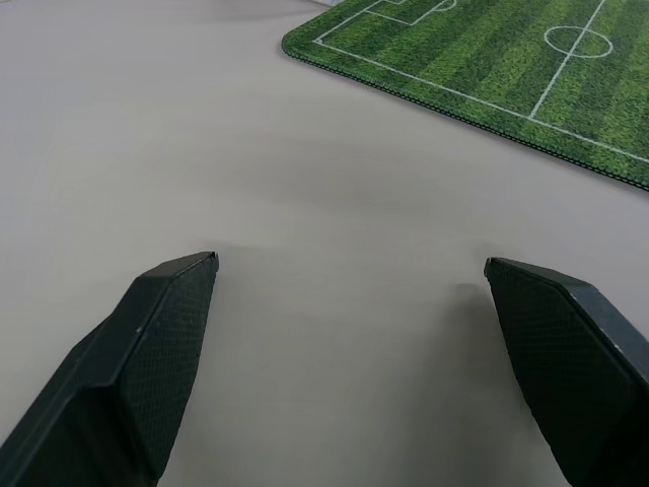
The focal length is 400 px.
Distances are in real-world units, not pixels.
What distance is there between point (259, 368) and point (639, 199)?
0.437ft

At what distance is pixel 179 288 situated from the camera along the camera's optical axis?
0.08m

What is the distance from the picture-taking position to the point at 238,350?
97 mm

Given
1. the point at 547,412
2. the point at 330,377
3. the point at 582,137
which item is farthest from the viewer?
the point at 582,137

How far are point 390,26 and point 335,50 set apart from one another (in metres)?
0.04

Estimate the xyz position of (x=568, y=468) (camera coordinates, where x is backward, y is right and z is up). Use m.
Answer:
(-0.067, 0.042, -0.038)

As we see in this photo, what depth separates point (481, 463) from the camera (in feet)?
0.27

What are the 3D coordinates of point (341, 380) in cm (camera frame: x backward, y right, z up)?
(-9.3, 0.4, -3.2)

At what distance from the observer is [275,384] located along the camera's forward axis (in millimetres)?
92

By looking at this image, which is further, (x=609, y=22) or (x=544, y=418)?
(x=609, y=22)

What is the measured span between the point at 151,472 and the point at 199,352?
2.8 cm

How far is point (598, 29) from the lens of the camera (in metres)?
0.21

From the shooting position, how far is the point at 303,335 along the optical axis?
0.327ft

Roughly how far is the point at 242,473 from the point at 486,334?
0.07m

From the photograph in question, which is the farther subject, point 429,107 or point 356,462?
point 429,107

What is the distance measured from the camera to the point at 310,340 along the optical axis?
0.324ft

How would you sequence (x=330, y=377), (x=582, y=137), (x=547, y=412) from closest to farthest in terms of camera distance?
(x=547, y=412)
(x=330, y=377)
(x=582, y=137)

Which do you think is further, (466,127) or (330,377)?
(466,127)

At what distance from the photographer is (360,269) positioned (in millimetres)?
112

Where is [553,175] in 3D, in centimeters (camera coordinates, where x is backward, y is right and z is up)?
(-13.8, 8.0, 2.5)

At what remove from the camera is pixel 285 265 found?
0.11 metres

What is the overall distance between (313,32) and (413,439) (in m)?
0.19
